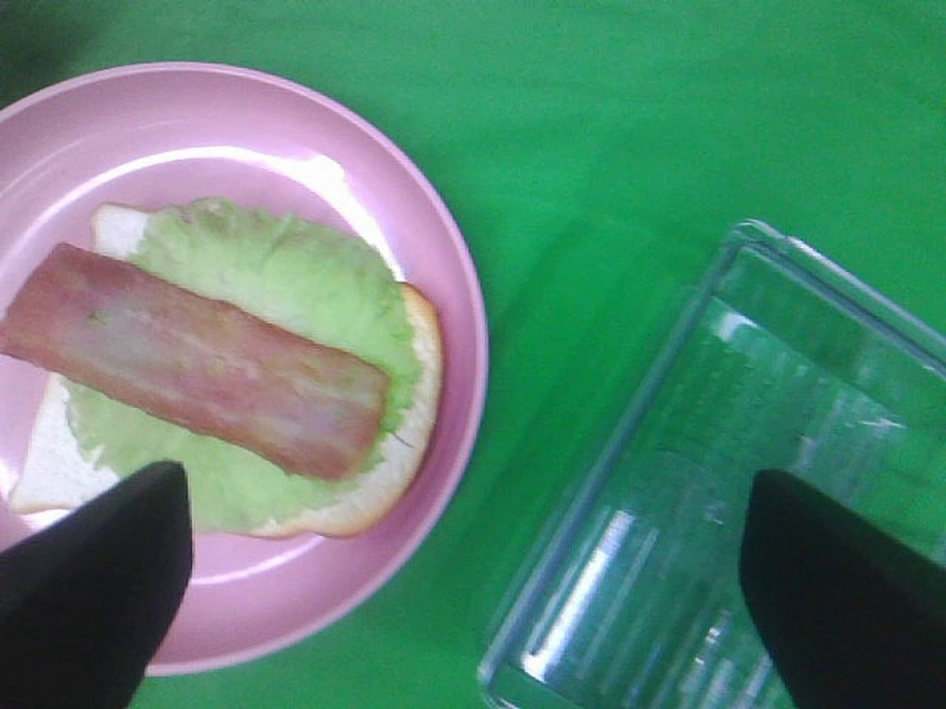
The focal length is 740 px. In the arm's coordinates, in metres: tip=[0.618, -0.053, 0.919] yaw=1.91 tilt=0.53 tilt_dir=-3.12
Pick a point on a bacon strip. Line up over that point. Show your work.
Bacon strip: pixel (182, 355)
Spot straight below the gripper: (387, 471)
Error right in the image ≈ -0.071 m
Error up in the image ≈ 0.040 m
Image right, in the arm's axes = (cos(yaw), sin(yaw)) = (cos(1.91), sin(1.91)) = (-0.333, 0.943)
Image up, in the arm's axes = (-sin(yaw), cos(yaw)) = (-0.943, -0.333)
Move = error right × image right + error up × image up = -0.071 × (-0.333, 0.943) + 0.040 × (-0.943, -0.333) = (-0.014, -0.080) m
New position = tip + move = (0.618, -0.053) + (-0.014, -0.080) = (0.604, -0.133) m
Distance to move = √((-0.014)² + (-0.080)²) = 0.081 m
Lined up already (within 0.02 m)? 0.081 ≥ 0.02, so no
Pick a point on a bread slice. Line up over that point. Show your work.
Bread slice: pixel (56, 480)
Spot straight below the gripper: (387, 471)
Error right in the image ≈ -0.109 m
Error up in the image ≈ -0.002 m
Image right, in the arm's axes = (cos(yaw), sin(yaw)) = (cos(1.91), sin(1.91)) = (-0.333, 0.943)
Image up, in the arm's axes = (-sin(yaw), cos(yaw)) = (-0.943, -0.333)
Move = error right × image right + error up × image up = -0.109 × (-0.333, 0.943) + (-0.002) × (-0.943, -0.333) = (0.038, -0.102) m
New position = tip + move = (0.618, -0.053) + (0.038, -0.102) = (0.656, -0.155) m
Distance to move = √(0.038² + (-0.102)²) = 0.109 m
Lined up already (within 0.02 m)? 0.109 ≥ 0.02, so no
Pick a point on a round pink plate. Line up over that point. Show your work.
Round pink plate: pixel (152, 136)
Spot straight below the gripper: (387, 471)
Error right in the image ≈ -0.088 m
Error up in the image ≈ 0.123 m
Image right, in the arm's axes = (cos(yaw), sin(yaw)) = (cos(1.91), sin(1.91)) = (-0.333, 0.943)
Image up, in the arm's axes = (-sin(yaw), cos(yaw)) = (-0.943, -0.333)
Move = error right × image right + error up × image up = -0.088 × (-0.333, 0.943) + 0.123 × (-0.943, -0.333) = (-0.087, -0.124) m
New position = tip + move = (0.618, -0.053) + (-0.087, -0.124) = (0.531, -0.177) m
Distance to move = √((-0.087)² + (-0.124)²) = 0.151 m
Lined up already (within 0.02 m)? 0.151 ≥ 0.02, so no
